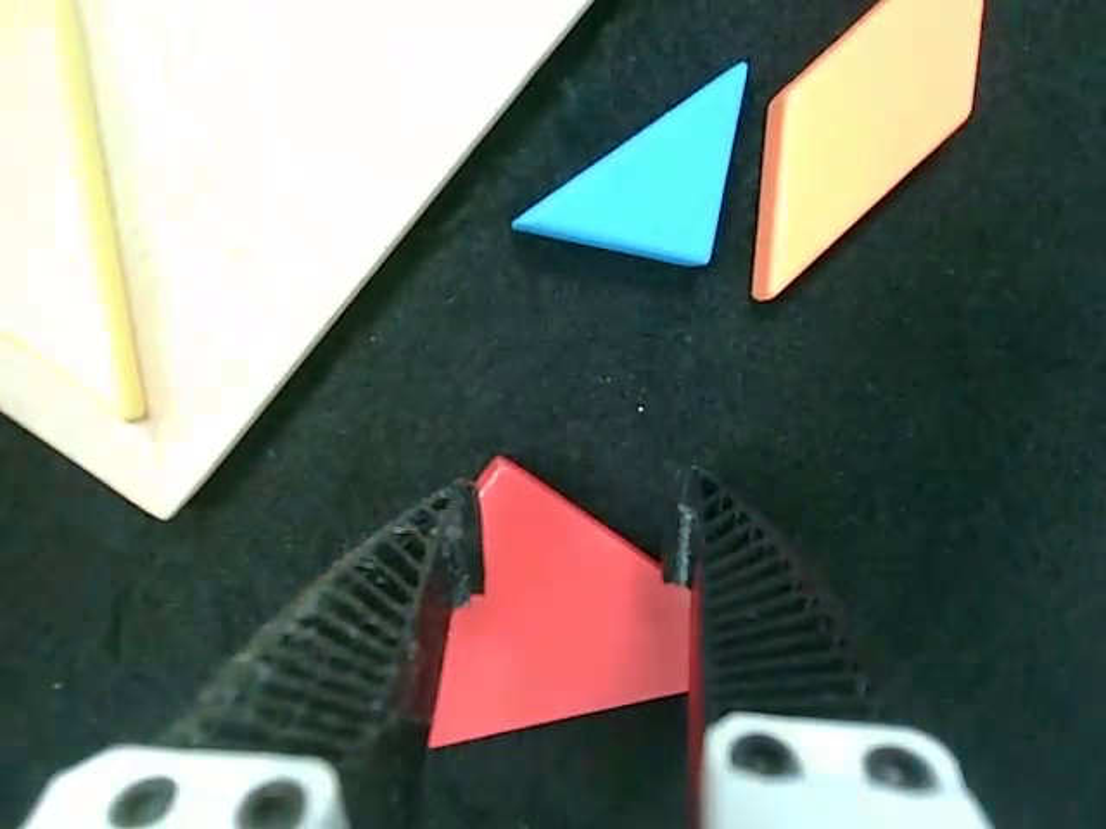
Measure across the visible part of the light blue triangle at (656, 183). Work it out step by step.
Real size ~ 2.4 cm
Endpoints: (626, 141), (710, 260)
Apparent size = sqrt((710 - 626)**2 + (260 - 141)**2) = 146 px
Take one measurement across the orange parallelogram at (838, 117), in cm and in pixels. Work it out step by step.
Real size ~ 2.6 cm
Endpoints: (799, 75), (898, 181)
Apparent size = sqrt((898 - 799)**2 + (181 - 75)**2) = 145 px
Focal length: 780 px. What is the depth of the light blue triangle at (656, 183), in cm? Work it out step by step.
Depth = focal length * real size / apparent size = 780 * 2.4 / 146 = 12.8 cm
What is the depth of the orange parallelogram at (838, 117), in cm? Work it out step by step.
Depth = focal length * real size / apparent size = 780 * 2.6 / 145 = 14.0 cm
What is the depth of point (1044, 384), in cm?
15.6
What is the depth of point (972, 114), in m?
0.147
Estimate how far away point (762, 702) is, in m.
0.087
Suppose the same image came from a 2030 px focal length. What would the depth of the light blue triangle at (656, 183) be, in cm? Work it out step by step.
Depth = focal length * real size / apparent size = 2030 * 2.4 / 146 = 33.4 cm
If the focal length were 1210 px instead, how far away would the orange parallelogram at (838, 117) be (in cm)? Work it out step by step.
Depth = focal length * real size / apparent size = 1210 * 2.6 / 145 = 21.7 cm
